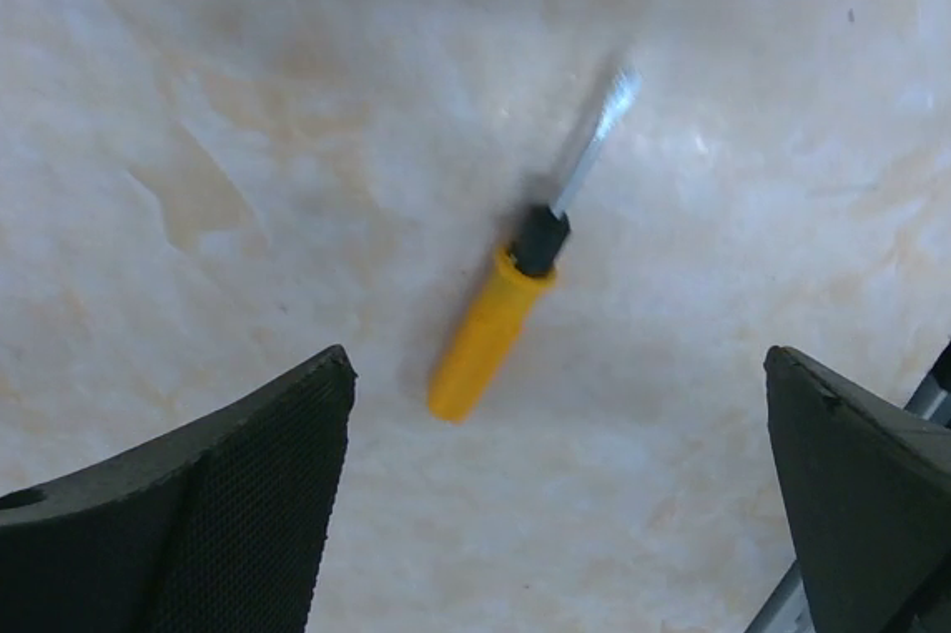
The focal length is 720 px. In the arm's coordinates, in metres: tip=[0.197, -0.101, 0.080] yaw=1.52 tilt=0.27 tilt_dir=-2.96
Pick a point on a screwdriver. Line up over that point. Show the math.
Screwdriver: pixel (521, 266)
Spot straight below the gripper: (576, 204)
Error right in the picture ≈ -0.015 m
Error up in the picture ≈ -0.015 m
Picture right, in the arm's axes = (cos(yaw), sin(yaw)) = (cos(1.52), sin(1.52)) = (0.051, 0.999)
Picture up, in the arm's axes = (-sin(yaw), cos(yaw)) = (-0.999, 0.051)
Move = error right * picture right + error up * picture up = -0.015 * (0.051, 0.999) + (-0.015) * (-0.999, 0.051) = (0.014, -0.016) m
New position = tip + move = (0.197, -0.101) + (0.014, -0.016) = (0.211, -0.117) m
Length of the move = sqrt(0.014^2 + (-0.016)^2) = 0.021 m
Lined up before the move (within 0.02 m)? 0.021 >= 0.02, so no
